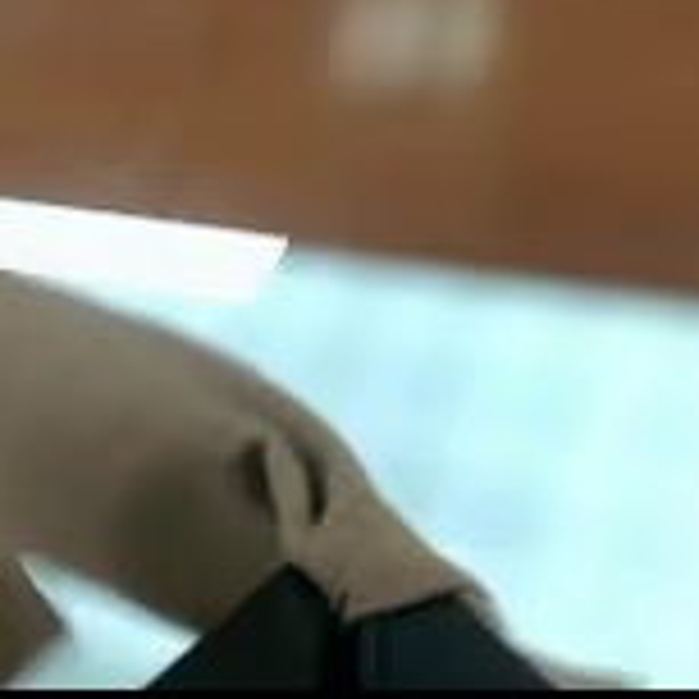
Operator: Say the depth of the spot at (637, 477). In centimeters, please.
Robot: About 65.3cm.
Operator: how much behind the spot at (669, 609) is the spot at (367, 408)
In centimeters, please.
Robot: About 10.5cm.
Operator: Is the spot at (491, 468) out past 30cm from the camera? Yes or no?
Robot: Yes.
